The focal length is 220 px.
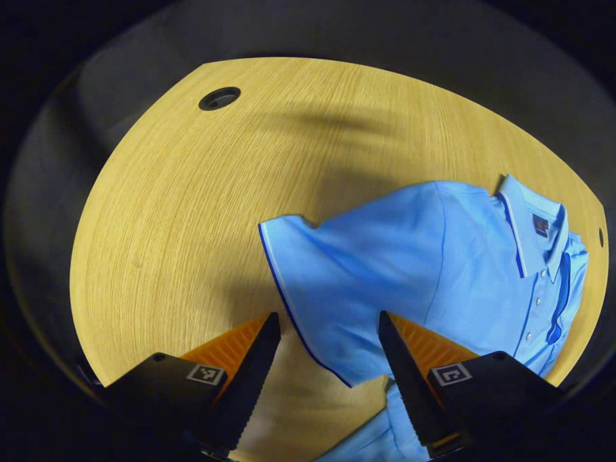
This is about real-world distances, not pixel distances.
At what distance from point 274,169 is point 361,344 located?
169mm

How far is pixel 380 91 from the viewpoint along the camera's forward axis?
19.4 centimetres

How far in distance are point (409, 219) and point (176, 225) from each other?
19.3cm

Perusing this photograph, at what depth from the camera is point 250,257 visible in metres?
0.154

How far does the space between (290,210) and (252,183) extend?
0.041 m

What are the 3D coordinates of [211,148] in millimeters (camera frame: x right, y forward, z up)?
(-95, 179, 89)

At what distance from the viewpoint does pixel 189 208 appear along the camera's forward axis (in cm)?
16.6

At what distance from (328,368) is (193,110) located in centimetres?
32.8

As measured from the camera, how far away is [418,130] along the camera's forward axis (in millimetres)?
178

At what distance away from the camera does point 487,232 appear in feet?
0.483

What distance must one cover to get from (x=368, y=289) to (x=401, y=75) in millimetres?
312

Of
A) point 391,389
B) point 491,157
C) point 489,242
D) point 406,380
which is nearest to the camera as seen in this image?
point 406,380

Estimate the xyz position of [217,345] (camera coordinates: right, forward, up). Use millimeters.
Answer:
(-53, 98, -72)

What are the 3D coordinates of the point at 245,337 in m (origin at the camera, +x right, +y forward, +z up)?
(-0.039, 0.111, -0.072)

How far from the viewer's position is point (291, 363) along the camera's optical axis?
136 mm

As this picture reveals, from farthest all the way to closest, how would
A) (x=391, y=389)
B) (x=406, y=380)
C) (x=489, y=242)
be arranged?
(x=489, y=242) → (x=391, y=389) → (x=406, y=380)

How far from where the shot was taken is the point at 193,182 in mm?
172

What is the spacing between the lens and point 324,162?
0.171m

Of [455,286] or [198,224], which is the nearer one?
[455,286]

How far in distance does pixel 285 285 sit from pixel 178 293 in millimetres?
94

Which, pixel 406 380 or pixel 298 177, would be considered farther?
pixel 298 177

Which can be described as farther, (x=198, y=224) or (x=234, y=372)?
(x=198, y=224)

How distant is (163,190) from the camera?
0.172 meters
